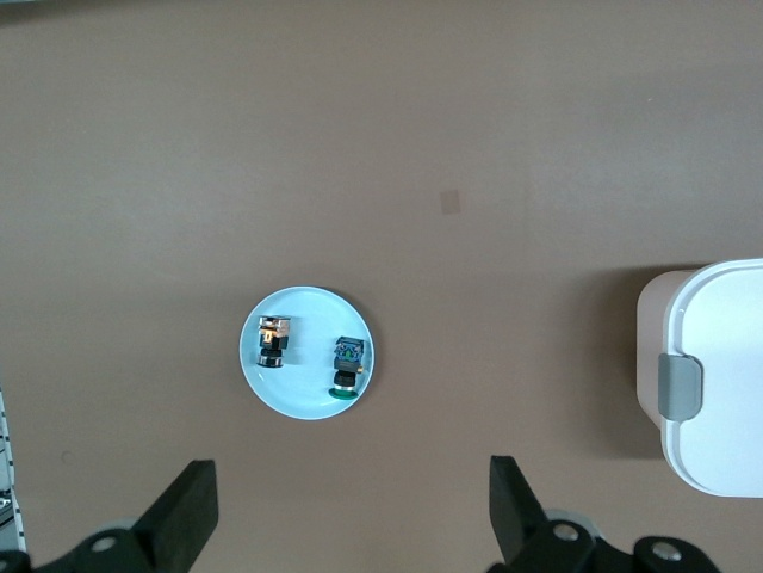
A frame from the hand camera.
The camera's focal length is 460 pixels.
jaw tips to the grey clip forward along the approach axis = 10.8 inches
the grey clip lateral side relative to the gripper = right
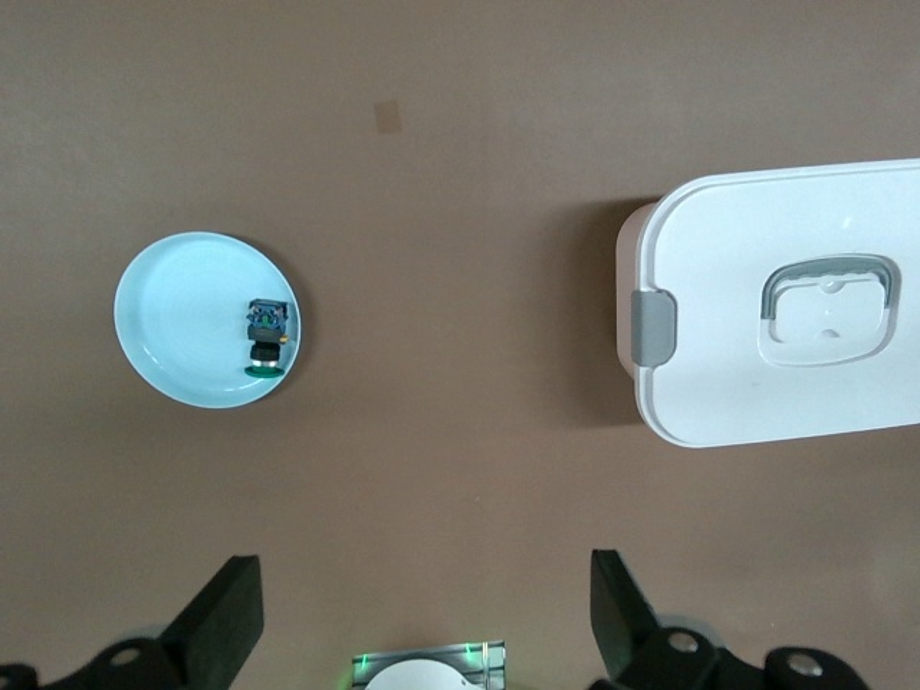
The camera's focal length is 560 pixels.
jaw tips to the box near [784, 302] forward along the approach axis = 12.2 inches
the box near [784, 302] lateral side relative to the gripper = right
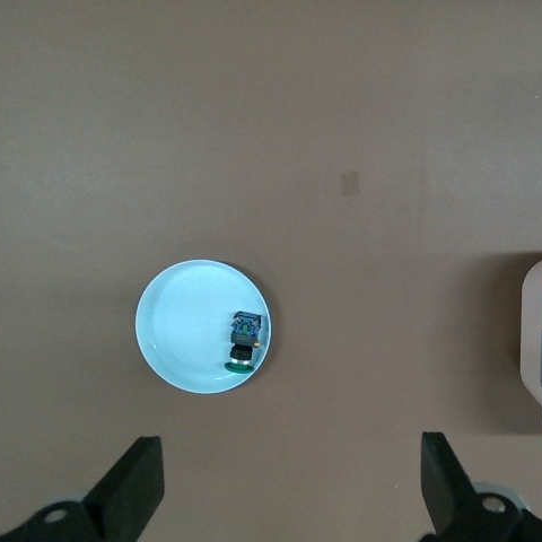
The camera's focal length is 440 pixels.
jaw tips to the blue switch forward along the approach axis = 16.1 inches
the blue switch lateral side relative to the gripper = left
